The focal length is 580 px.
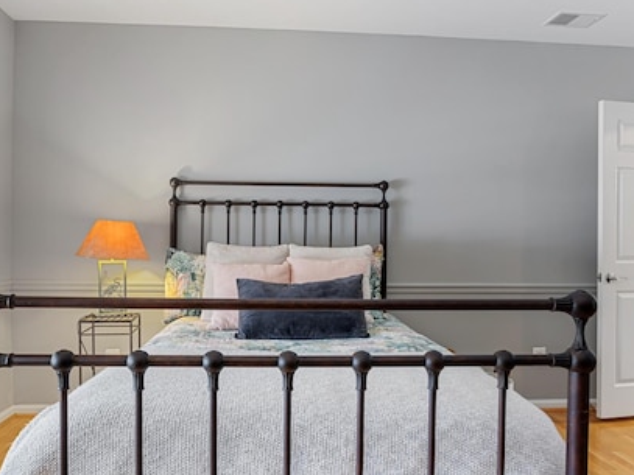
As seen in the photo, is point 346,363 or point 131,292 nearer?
point 346,363

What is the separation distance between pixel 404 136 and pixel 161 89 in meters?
1.57

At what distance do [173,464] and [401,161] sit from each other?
2747 millimetres

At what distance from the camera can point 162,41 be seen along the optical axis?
3.62 meters

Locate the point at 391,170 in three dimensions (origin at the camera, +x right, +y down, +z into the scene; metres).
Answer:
(0.48, -0.43, 3.76)

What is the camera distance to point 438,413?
4.84 ft

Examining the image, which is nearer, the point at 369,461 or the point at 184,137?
the point at 369,461

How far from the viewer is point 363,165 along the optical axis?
3741 millimetres

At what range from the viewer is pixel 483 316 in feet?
12.5

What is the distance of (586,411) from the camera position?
1.35 meters

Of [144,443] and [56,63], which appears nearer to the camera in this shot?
[144,443]

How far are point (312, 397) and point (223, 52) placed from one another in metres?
2.70

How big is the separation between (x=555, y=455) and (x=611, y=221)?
103 inches

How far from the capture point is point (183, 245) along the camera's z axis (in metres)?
3.64

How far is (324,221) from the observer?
3704 mm

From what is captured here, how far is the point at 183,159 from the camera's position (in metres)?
3.64

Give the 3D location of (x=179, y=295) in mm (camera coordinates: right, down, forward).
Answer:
(-782, 328, 3296)

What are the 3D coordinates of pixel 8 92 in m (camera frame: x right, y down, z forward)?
(-1.88, -0.88, 3.51)

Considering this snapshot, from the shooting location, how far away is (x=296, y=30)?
367cm

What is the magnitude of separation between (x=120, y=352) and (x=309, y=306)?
251 centimetres

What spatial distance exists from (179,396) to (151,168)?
2379 millimetres
